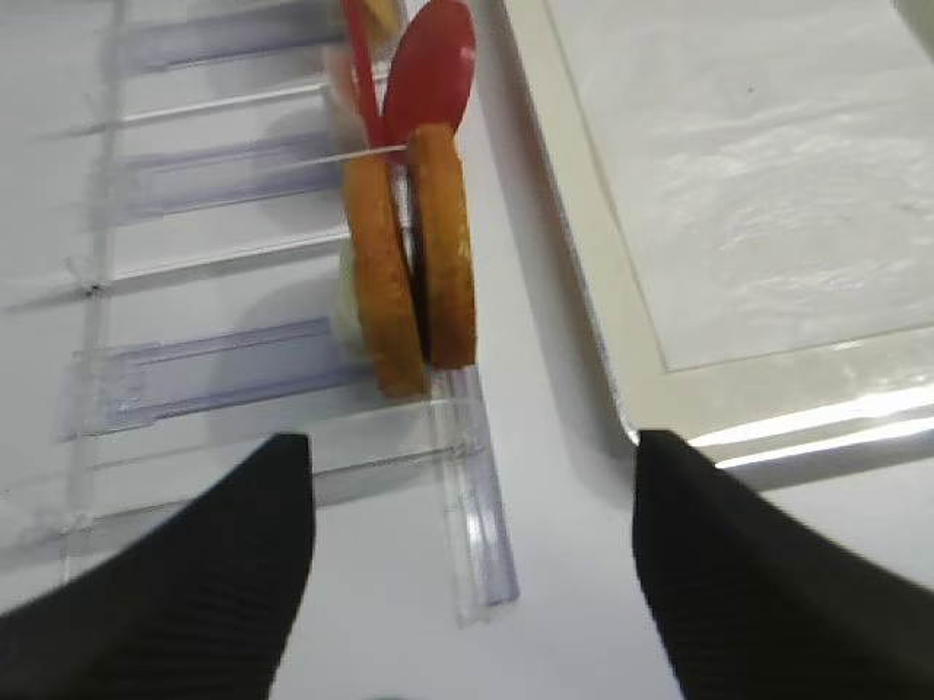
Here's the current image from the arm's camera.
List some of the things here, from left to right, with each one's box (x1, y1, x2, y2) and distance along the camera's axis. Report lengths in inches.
- clear acrylic rack: [44, 0, 518, 623]; 14.2 in
- red plastic utensil: [382, 0, 476, 146]; 13.7 in
- white plastic tray: [503, 0, 934, 467]; 14.7 in

